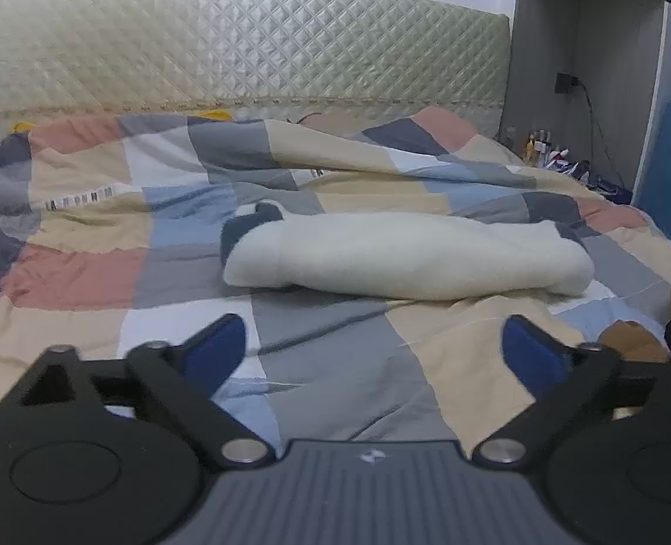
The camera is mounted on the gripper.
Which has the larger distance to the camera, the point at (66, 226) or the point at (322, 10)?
The point at (322, 10)
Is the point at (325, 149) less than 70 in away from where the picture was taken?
Yes
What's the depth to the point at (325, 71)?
49.0 in
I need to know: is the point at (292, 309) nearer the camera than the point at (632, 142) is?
Yes
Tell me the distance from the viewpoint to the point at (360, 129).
48.6 in
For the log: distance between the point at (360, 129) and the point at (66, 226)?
33.5 in
